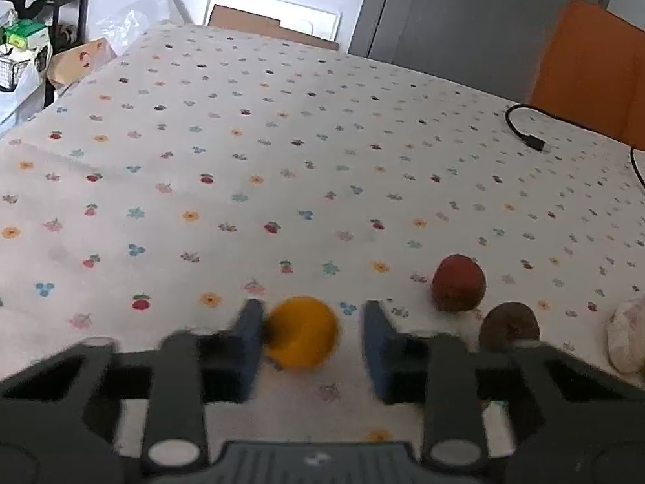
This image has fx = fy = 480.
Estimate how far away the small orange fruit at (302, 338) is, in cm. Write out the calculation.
True span ≈ 2.2 cm
Opposite edges: (302, 296), (302, 371)
Span in pixels = 371 - 296 = 75 px
Depth = focal length * true span / span in pixels = 480 * 2.2 / 75 = 14.1 cm
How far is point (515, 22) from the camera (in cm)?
154.1
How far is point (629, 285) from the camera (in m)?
0.256
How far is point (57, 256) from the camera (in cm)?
16.9
